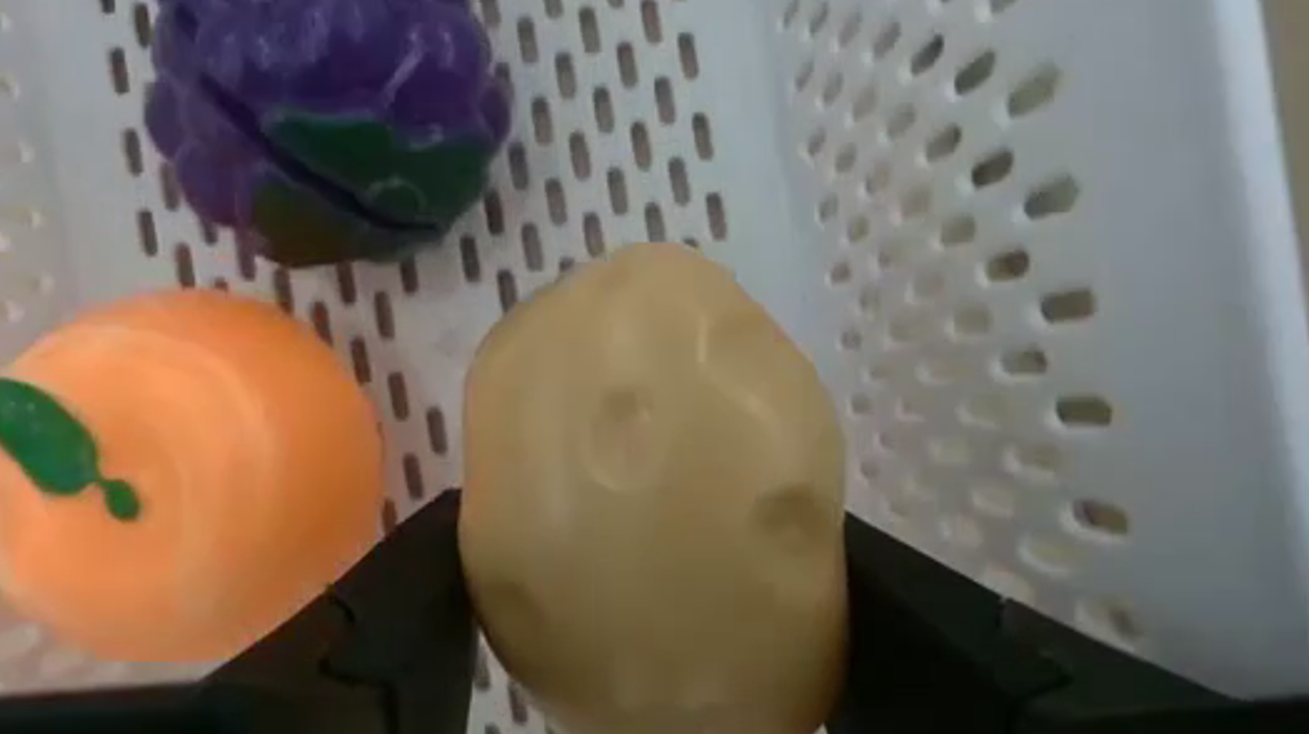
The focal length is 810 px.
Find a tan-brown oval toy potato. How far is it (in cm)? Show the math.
Pixel: (655, 565)
Endpoints: (463, 516), (842, 510)
Size in the image = sqrt((842 - 463)**2 + (516 - 510)**2) = 379 px
True size ~ 3.9 cm
Depth = focal length * true size / size in the image = 810 * 3.9 / 379 = 8.3 cm
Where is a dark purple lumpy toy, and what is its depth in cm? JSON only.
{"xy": [328, 103], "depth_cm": 10.1}
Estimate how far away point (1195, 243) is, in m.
0.07
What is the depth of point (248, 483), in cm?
9.9
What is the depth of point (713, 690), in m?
0.08
